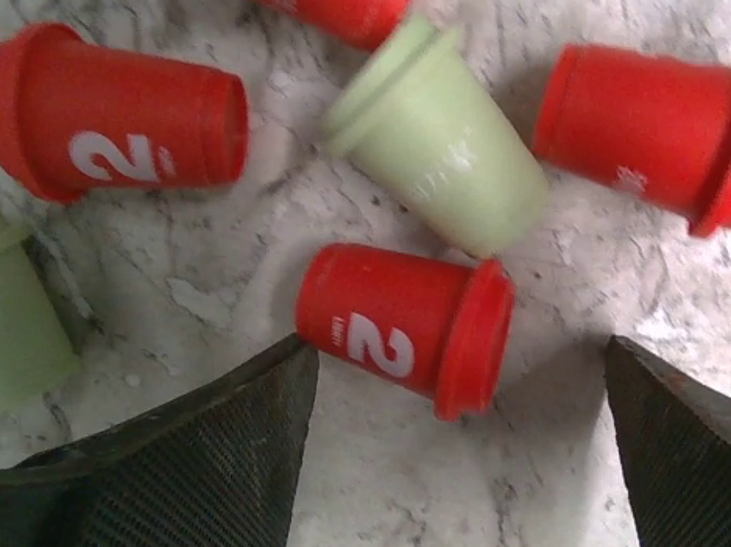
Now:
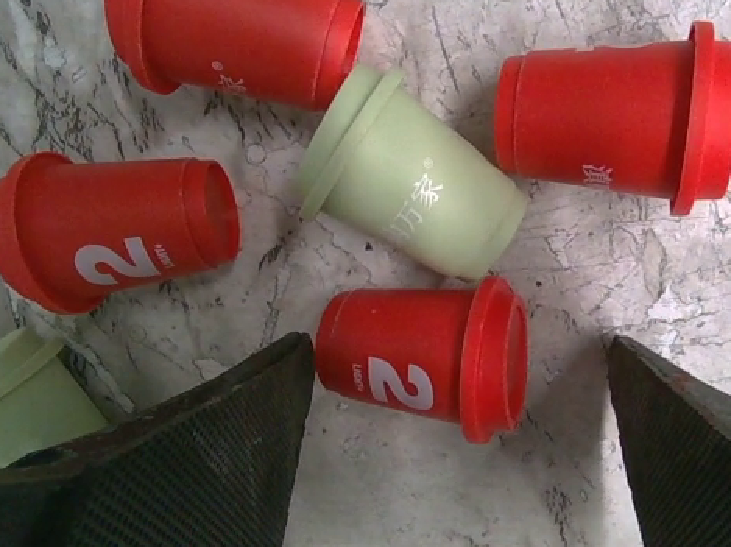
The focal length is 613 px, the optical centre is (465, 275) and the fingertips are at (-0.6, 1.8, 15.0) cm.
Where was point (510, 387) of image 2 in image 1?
[489, 371]
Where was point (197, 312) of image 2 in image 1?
[180, 228]
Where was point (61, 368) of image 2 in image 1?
[22, 256]
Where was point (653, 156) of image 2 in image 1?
[691, 176]
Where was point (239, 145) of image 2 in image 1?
[265, 66]
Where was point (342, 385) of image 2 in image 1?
[318, 336]
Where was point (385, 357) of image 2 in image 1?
[370, 317]
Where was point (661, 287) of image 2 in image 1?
[654, 305]
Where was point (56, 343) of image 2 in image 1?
[22, 229]
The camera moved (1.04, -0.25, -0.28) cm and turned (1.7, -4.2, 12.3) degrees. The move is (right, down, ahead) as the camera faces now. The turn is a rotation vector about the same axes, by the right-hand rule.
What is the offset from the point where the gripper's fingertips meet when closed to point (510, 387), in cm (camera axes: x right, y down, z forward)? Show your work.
In image 1: (489, 371)
Lens distortion: small
Corrected for the turn = (489, 371) rotated by (-1.7, 4.2, -12.3) degrees = (556, 378)
Parallax in x = 556 − 510 = 46 px
Pixels from centre = 556 − 465 = 91 px
Depth = (focal length × move right − pixels from centre × move ahead) ÷ parallax = (613 × 1.04 − 91 × (-0.28)) ÷ 46 = (637.52 − (-25.48)) ÷ 46 = 663 ÷ 46 = 14.4 cm
Right of the camera = (x − centre x) × depth ÷ focal length = (510 − 465) × 14.4 ÷ 613 = 1.1 cm
Down from the camera = (y − centre y) × depth ÷ focal length = (387 − 275) × 14.4 ÷ 613 = 2.6 cm
Offset = (right, down, depth) − fingertips = (1.1, 2.6, 14.4) − (-0.6, 1.8, 15.0) = (1.7, 0.8, -0.6) cm
Would the fingertips close on that exact spot? yes
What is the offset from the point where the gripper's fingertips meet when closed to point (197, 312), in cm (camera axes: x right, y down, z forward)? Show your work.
In image 1: (180, 228)
Lens distortion: small
Corrected for the turn = (180, 228) rotated by (-1.7, 4.2, -12.3) degrees = (231, 302)
Parallax in x = 231 − 197 = 34 px
Pixels from centre = 231 − 465 = -234 px
Depth = (focal length × move right − pixels from centre × move ahead) ÷ parallax = (613 × 1.04 − (-234) × (-0.28)) ÷ 34 = (637.52 − 65.52) ÷ 34 = 572 ÷ 34 = 16.8 cm
Right of the camera = (x − centre x) × depth ÷ focal length = (197 − 465) × 16.8 ÷ 613 = -7.3 cm
Down from the camera = (y − centre y) × depth ÷ focal length = (312 − 275) × 16.8 ÷ 613 = 1.0 cm
Offset = (right, down, depth) − fingertips = (-7.3, 1.0, 16.8) − (-0.6, 1.8, 15.0) = (-6.7, -0.8, 1.8) cm
Would the fingertips close on that exact spot? no
